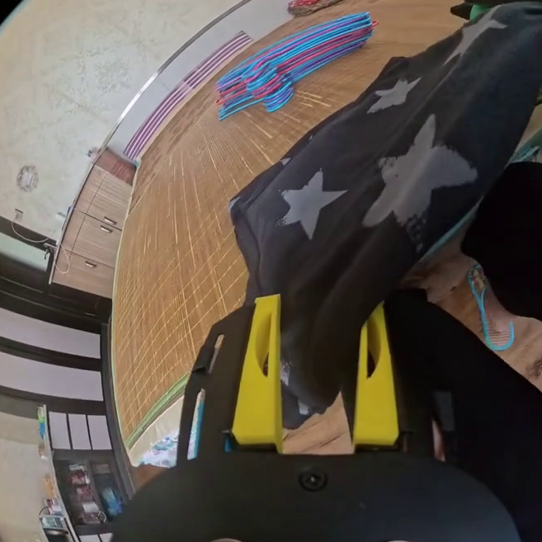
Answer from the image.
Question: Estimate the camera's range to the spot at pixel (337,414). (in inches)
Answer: About 26.9 inches

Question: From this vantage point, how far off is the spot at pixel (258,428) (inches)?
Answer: About 2.4 inches

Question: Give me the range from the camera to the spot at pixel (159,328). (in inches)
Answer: About 16.6 inches

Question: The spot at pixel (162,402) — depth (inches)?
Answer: About 13.7 inches

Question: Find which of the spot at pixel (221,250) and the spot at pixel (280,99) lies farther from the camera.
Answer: The spot at pixel (280,99)

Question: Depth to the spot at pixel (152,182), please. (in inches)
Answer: About 39.2 inches

